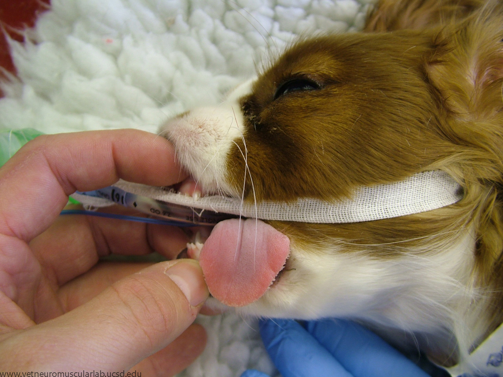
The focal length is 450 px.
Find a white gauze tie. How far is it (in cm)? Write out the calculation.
Pixel: (320, 209)
Edge pixels: (79, 200), (459, 197)
Apparent size = √((459 − 79)² + (200 − 197)²) = 380 px
Real size ≈ 14.0 cm
Distance = focal length × real size / apparent size = 450 × 14.0 / 380 = 16.6 cm
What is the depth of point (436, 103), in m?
0.170
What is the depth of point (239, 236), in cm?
17.5
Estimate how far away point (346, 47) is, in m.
0.182
